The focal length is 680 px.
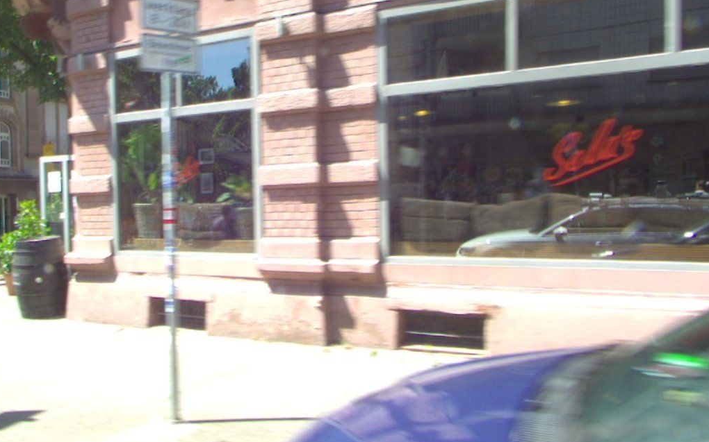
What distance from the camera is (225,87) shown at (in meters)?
13.2

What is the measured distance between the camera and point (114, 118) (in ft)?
25.2

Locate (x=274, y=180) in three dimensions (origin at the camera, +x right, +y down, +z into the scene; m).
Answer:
(-0.80, -0.39, 6.75)

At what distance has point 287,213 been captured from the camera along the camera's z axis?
266 inches

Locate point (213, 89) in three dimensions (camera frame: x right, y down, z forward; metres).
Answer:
(-2.80, -2.50, 13.29)

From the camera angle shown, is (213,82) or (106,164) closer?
(106,164)

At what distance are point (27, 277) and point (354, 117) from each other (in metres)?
4.60

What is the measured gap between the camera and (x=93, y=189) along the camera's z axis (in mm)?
7788

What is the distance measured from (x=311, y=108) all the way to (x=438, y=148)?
5339mm

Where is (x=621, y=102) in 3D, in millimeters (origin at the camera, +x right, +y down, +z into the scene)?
(4437, -1930, 12299)

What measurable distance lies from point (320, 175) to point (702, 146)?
5333 millimetres

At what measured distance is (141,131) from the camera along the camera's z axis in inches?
328

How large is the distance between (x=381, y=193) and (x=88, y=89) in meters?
3.78

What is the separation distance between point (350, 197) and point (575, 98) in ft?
19.2

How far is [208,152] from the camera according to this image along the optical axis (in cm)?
1320

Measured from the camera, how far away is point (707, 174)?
926cm

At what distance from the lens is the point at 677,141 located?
1205 centimetres

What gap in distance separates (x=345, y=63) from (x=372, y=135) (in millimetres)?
717

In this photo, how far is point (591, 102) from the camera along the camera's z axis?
1096cm

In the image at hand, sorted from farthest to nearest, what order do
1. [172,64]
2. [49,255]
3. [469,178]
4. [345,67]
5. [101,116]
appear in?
[469,178], [49,255], [101,116], [345,67], [172,64]

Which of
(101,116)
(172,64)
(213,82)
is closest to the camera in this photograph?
(172,64)

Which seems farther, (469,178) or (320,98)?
(469,178)

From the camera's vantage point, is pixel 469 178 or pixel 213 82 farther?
pixel 213 82
